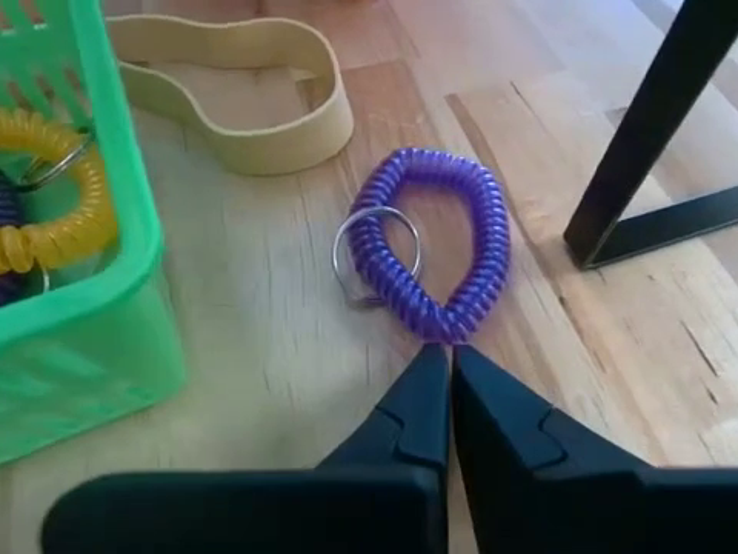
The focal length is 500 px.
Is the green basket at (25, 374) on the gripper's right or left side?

left

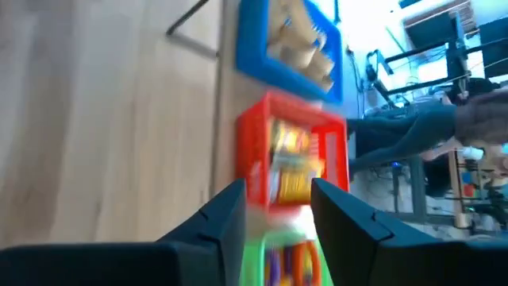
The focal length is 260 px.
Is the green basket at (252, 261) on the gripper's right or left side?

left

